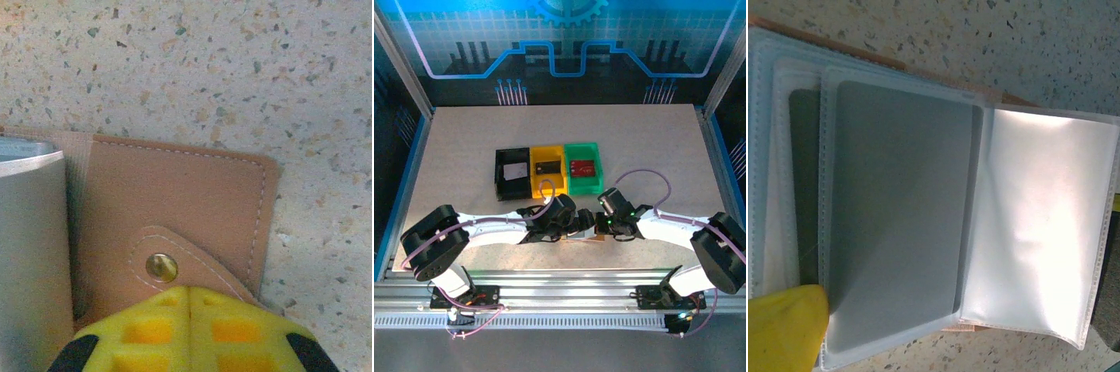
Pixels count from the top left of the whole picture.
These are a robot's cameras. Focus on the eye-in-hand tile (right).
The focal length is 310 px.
Prompt: Is the grey credit card at pixel [898, 216] less than 0.02 m from where the fingers end? True or false?
Response: False.

